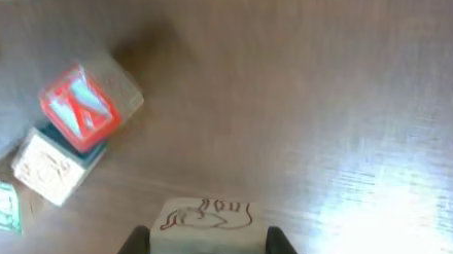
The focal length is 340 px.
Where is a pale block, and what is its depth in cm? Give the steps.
Position in the image: (53, 167)
Opposite edges: (28, 136), (85, 176)
Size in the image = sqrt((85 - 28)^2 + (176 - 136)^2) = 70 px
Actual size ≈ 3.4 cm
Distance = focal length * actual size / size in the image = 340 * 3.4 / 70 = 16.5 cm
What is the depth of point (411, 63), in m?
0.16
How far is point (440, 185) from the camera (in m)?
0.18
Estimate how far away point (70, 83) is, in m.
0.15
